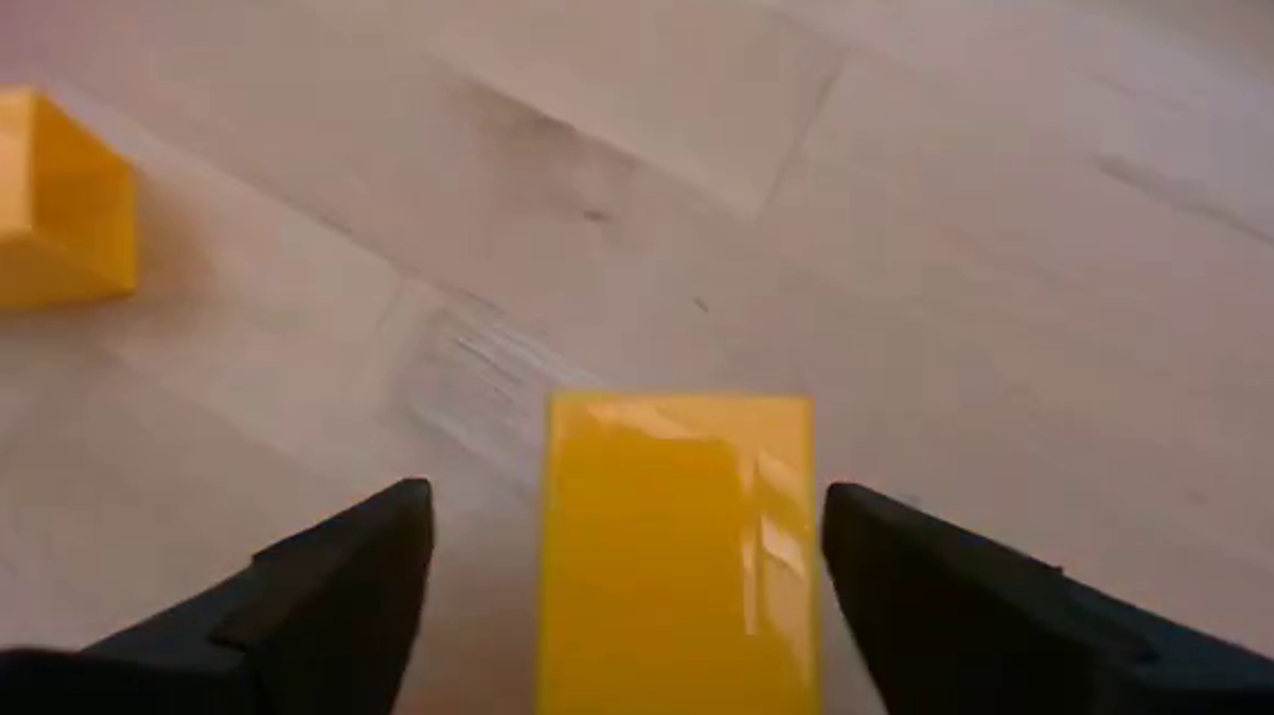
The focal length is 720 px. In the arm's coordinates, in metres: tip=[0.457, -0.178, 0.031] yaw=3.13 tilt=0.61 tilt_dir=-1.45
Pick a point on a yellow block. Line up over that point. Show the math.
Yellow block: pixel (678, 560)
Going straight down, the gripper lands at: (638, 502)
Offset right in the picture: about 0.005 m
Offset up in the picture: about -0.009 m
Picture right, in the arm's axes = (cos(yaw), sin(yaw)) = (cos(3.13), sin(3.13)) = (-1.000, 0.012)
Picture up, in the arm's axes = (-sin(yaw), cos(yaw)) = (-0.012, -1.000)
Move = offset right * picture right + offset up * picture up = 0.005 * (-1.000, 0.012) + (-0.009) * (-0.012, -1.000) = (-0.005, 0.009) m
Goal = tip + move = (0.457, -0.178) + (-0.005, 0.009) = (0.452, -0.169) m
Length of the move = sqrt((-0.005)^2 + 0.009^2) = 0.010 m
Lined up to begin with (within 0.02 m)? 0.010 < 0.02, so yes
